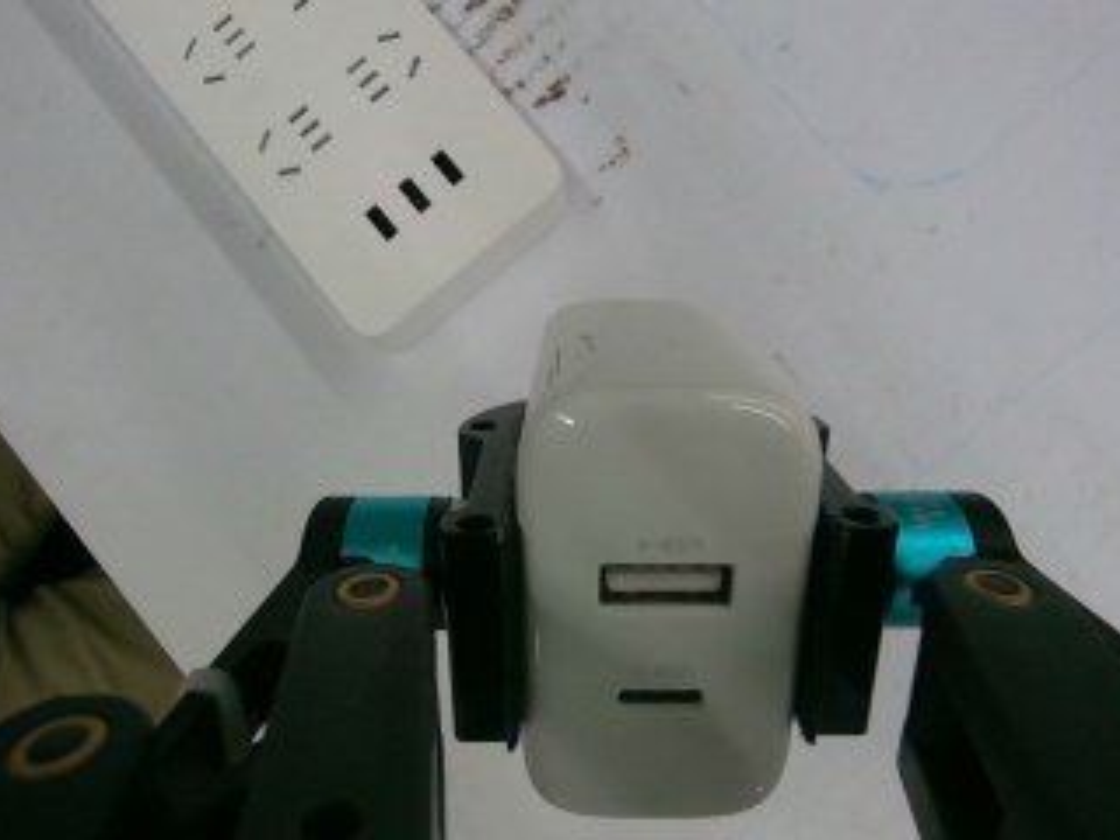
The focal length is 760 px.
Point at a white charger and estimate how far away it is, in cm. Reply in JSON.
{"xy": [670, 614], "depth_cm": 7.9}
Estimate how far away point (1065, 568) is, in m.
0.257
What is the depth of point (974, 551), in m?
0.082
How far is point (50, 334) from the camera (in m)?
0.282
